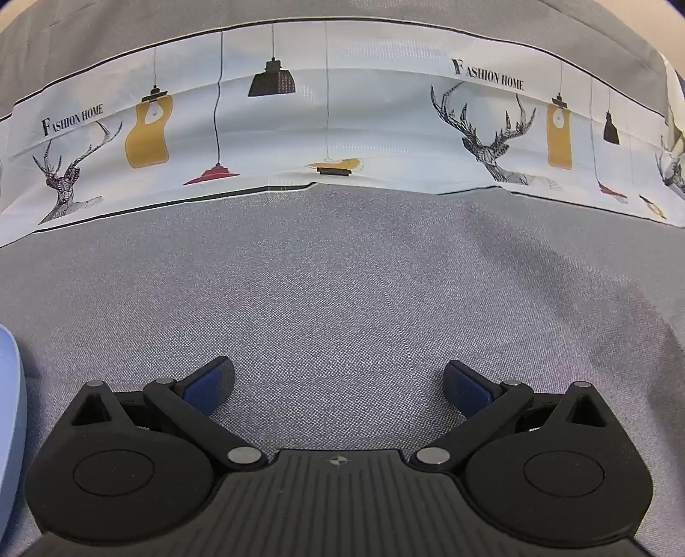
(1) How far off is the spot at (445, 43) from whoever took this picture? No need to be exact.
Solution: 32 cm.
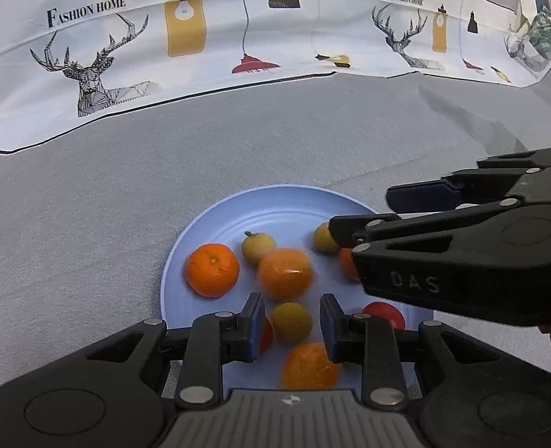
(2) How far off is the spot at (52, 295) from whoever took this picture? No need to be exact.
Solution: 21 cm.
